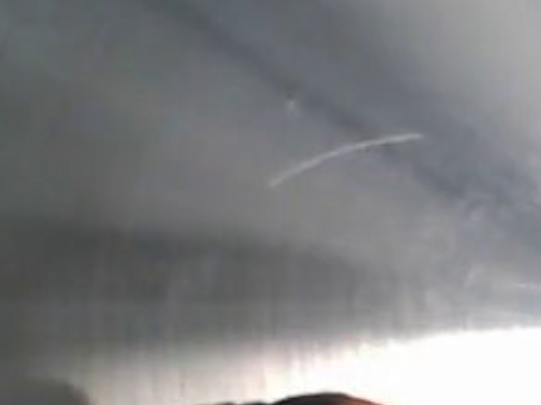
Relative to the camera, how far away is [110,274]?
4.88 inches

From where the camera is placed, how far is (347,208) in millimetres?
127

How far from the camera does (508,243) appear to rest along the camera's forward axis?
0.129 meters

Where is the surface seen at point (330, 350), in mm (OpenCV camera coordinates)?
(8, 21, 126)

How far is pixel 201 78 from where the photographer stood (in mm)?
127

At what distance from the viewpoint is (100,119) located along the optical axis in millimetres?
125

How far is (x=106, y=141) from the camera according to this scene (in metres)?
0.125

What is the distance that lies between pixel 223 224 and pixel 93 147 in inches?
0.80

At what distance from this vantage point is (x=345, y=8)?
12.9 centimetres

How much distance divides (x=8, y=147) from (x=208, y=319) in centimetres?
3.5

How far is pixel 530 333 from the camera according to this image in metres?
0.129

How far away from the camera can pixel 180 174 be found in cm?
12.6

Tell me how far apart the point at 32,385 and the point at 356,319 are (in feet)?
0.146

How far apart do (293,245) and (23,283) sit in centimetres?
3.7

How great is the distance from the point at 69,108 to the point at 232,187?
24mm

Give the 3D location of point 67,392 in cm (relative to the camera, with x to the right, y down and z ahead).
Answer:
(-2.7, 2.5, 12.2)

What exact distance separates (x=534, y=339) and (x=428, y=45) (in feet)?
0.147

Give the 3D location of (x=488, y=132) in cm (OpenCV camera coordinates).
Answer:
(3.1, -1.0, 13.0)
